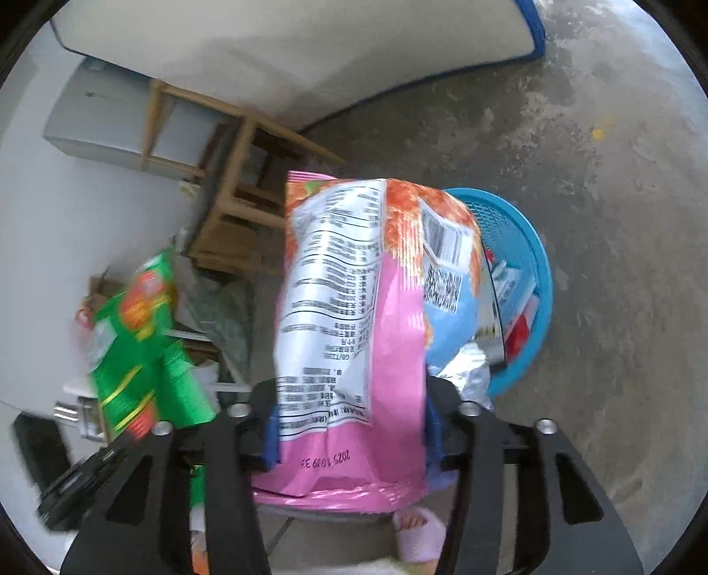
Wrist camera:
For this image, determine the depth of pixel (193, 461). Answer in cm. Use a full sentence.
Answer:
In camera coordinates, pixel (193, 461) has a depth of 6.1 centimeters.
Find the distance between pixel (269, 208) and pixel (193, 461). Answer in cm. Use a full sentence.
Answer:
The vector from pixel (269, 208) to pixel (193, 461) has a length of 136.5 centimeters.
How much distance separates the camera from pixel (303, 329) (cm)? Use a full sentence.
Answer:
The distance from the camera to pixel (303, 329) is 9.1 centimeters.
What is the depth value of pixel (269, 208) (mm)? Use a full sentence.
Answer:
Along the camera's viewing axis, pixel (269, 208) is 1289 millimeters out.
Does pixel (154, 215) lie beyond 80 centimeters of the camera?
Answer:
Yes.
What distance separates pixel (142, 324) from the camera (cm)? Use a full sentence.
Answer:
Pixel (142, 324) lies at roughly 17.3 centimeters from the camera.
